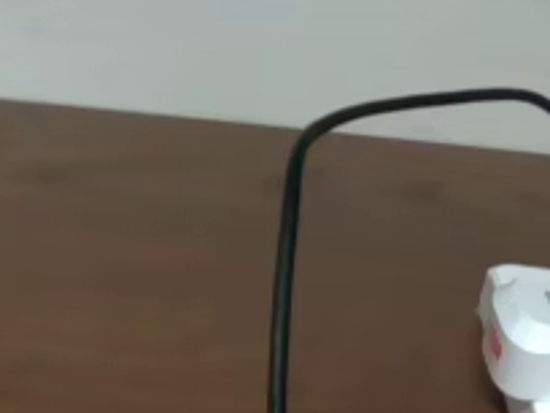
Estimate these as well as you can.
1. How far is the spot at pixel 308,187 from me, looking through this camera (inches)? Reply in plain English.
I'd say 21.5 inches.
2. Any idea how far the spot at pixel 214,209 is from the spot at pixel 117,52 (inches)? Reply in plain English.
It comes to 6.4 inches.
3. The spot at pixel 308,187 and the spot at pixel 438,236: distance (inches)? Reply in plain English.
They're about 3.5 inches apart.
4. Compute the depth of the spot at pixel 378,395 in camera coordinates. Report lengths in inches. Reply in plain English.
14.7 inches, roughly.
